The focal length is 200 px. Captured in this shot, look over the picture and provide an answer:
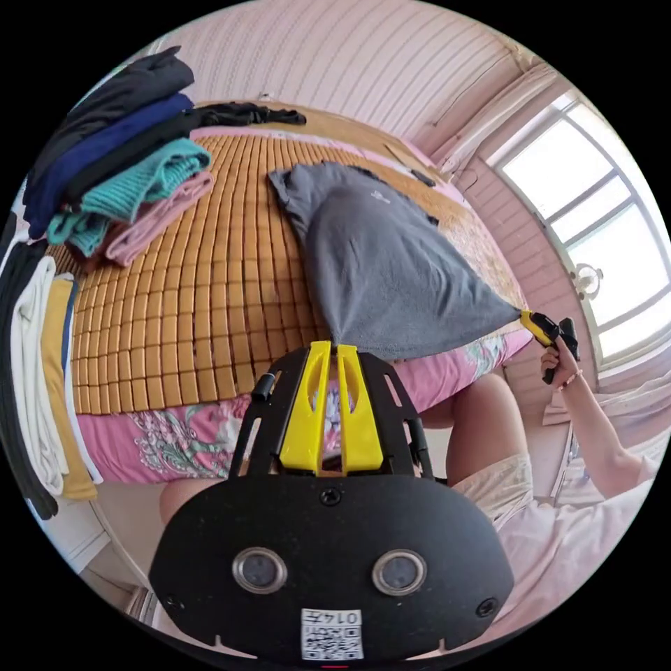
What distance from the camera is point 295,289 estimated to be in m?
0.28

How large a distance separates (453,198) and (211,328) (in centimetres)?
133.5

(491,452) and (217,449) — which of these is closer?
(217,449)

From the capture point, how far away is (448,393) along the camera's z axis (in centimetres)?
36.5

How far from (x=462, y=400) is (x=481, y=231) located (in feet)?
3.39

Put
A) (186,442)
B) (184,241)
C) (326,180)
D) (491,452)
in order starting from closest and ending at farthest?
1. (186,442)
2. (184,241)
3. (491,452)
4. (326,180)

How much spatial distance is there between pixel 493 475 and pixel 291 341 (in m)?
0.43

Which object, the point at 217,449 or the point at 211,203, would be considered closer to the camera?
the point at 217,449

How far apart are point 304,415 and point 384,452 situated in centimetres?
3.4

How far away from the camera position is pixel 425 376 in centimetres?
32.6

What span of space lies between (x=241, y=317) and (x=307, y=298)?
98 mm

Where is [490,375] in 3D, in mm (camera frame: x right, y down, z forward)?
(402, 89, 426)

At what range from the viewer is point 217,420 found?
190mm

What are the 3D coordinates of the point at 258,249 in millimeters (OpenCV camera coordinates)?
(-124, -142, 271)

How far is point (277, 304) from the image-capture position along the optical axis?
26.0 centimetres

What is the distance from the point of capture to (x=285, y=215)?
317mm

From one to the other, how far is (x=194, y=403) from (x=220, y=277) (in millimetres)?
168

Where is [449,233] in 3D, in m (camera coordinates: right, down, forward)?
(0.410, -0.403, 0.596)

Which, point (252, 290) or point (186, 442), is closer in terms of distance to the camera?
point (186, 442)

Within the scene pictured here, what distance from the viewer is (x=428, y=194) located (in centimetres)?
68.0

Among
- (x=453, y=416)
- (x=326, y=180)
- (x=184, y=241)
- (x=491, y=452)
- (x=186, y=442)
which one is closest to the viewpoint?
(x=186, y=442)

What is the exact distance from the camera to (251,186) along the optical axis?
30.8 cm

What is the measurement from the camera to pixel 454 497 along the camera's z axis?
1.67 inches
